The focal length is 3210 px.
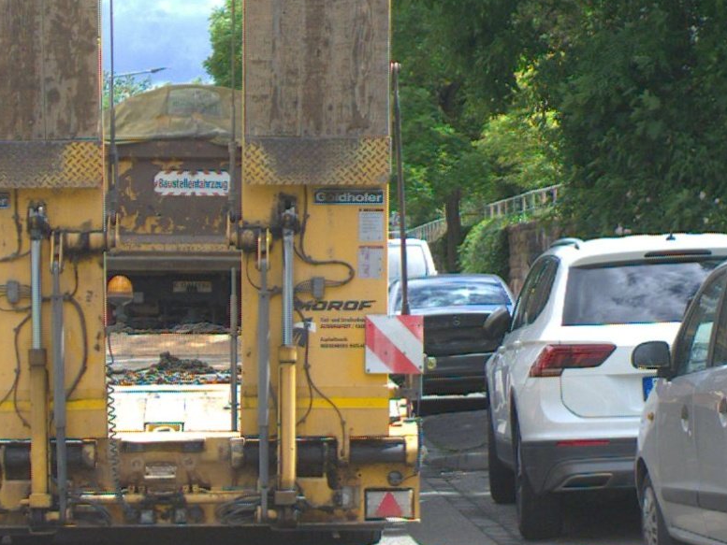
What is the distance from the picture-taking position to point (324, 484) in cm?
1539

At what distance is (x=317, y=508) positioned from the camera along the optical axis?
50.1 feet

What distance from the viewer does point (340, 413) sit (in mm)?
15367

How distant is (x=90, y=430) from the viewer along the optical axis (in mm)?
15335

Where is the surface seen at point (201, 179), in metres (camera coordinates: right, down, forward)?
(-1.34, -0.76, 26.44)

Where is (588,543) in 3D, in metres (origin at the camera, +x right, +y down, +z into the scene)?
(1.24, 1.49, 17.76)

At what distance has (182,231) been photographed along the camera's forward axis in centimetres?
2656

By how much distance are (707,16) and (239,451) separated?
43.5ft

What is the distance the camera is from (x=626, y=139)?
2639cm

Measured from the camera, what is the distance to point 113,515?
50.7 ft

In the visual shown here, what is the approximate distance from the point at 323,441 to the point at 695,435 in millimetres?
1764

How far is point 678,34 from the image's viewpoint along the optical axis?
86.2 ft

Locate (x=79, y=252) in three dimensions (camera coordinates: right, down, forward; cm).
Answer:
(-136, -9, 1530)

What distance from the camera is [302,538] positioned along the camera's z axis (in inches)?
610

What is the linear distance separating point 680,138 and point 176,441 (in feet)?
35.5

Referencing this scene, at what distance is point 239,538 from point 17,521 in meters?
1.08

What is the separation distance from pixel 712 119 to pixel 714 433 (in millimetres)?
12126

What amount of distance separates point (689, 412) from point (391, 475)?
1.52m
